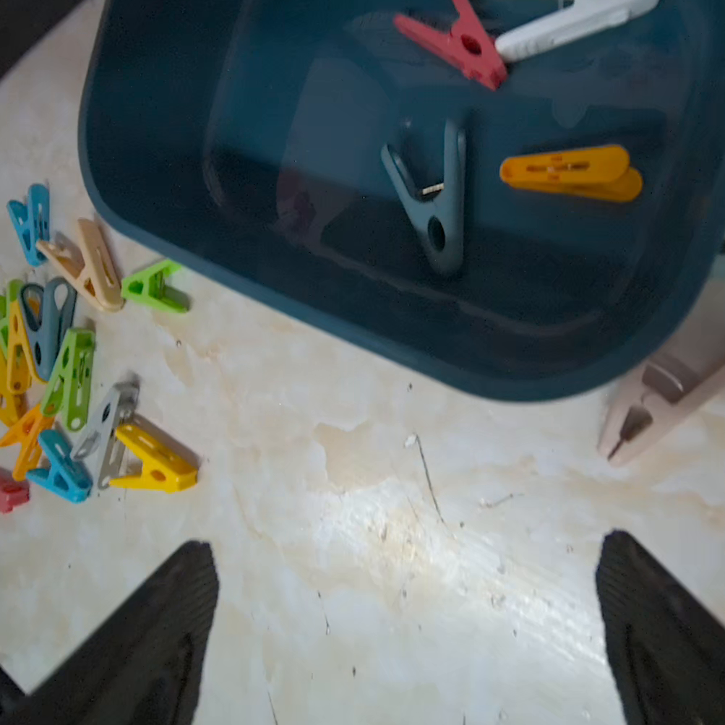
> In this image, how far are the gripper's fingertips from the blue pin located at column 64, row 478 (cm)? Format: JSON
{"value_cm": 29.9}
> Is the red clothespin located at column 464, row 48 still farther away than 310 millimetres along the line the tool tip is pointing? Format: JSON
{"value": false}
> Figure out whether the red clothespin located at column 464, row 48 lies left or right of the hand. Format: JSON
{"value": "right"}
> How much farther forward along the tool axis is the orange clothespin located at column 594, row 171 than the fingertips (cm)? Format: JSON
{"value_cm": 10.4}
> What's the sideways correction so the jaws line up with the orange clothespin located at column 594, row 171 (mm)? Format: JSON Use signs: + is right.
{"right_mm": 62}
